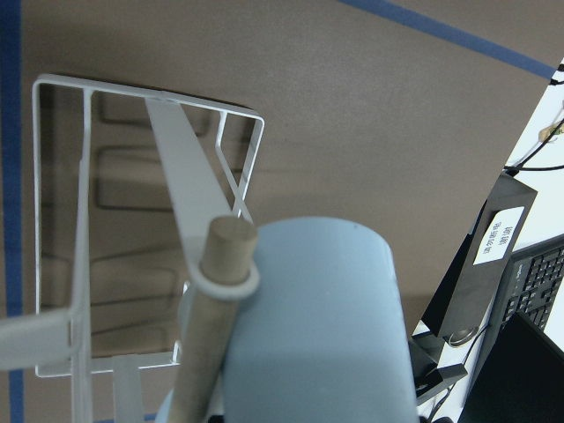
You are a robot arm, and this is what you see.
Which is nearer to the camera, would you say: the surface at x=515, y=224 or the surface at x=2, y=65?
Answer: surface at x=2, y=65
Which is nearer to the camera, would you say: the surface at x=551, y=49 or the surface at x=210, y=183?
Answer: surface at x=210, y=183
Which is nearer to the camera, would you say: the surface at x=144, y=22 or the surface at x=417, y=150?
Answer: surface at x=144, y=22
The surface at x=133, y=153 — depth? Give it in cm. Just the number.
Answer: 26.0
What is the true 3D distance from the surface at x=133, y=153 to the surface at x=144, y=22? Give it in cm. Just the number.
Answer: 7.8
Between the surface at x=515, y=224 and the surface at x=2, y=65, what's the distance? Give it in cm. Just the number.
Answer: 53.0
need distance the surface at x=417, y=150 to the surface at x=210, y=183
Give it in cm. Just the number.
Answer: 23.9
